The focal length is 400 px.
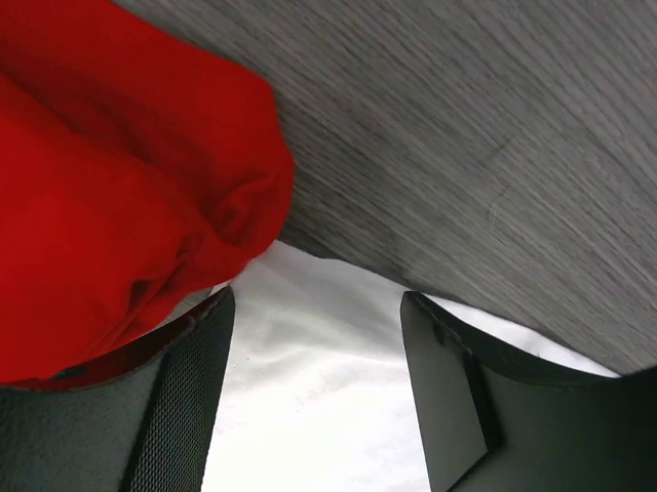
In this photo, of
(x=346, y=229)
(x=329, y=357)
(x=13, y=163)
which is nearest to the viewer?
(x=13, y=163)

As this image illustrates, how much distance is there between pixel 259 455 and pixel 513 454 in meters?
0.154

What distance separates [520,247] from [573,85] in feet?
0.194

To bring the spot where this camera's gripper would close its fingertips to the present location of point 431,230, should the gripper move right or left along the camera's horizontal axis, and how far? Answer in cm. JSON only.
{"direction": "right", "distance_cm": 4.1}

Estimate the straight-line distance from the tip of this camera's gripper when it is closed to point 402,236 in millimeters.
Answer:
38

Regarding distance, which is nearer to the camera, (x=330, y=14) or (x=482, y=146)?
(x=330, y=14)

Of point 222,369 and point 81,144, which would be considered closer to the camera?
point 81,144

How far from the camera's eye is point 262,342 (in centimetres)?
16.4

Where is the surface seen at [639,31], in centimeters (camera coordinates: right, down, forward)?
(9.8, -6.9, 12.7)

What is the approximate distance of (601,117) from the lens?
137mm

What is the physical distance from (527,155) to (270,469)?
0.181 metres

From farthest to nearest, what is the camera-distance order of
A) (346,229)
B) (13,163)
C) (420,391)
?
(346,229) > (420,391) > (13,163)

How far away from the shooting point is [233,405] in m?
0.176

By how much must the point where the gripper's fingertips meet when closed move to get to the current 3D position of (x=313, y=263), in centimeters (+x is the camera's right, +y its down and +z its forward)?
(-0.3, -1.2, 0.2)

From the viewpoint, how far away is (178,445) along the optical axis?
0.299 ft

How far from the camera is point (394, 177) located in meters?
0.140

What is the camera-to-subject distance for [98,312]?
11.5 cm

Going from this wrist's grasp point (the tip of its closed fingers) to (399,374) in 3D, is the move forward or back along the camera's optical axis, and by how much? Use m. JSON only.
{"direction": "forward", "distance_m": 0.028}

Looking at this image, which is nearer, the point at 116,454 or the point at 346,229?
the point at 116,454

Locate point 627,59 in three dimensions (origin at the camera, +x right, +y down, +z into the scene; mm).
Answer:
(97, -61, 130)

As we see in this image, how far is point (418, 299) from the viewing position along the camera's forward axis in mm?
131

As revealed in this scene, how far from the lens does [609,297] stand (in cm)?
17.0

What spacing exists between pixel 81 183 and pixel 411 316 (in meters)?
0.104

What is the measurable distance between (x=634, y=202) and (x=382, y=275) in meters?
0.100

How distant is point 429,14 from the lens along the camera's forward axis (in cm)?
12.0

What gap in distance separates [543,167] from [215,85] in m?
0.114

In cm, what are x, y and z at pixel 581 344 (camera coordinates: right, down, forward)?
(11.4, 4.4, 18.0)
